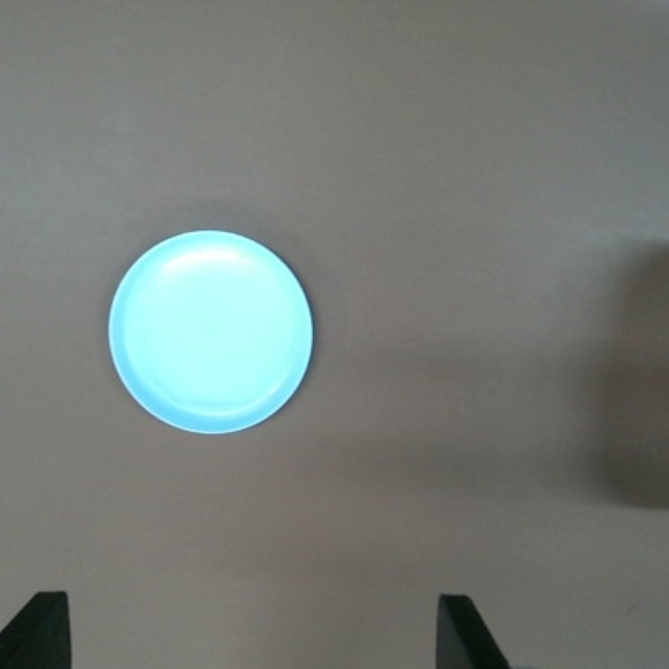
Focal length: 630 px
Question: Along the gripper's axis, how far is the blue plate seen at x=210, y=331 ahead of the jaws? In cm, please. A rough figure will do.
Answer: around 43 centimetres

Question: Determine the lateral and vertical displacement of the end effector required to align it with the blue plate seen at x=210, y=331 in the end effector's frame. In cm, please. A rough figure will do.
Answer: left 7 centimetres and up 8 centimetres

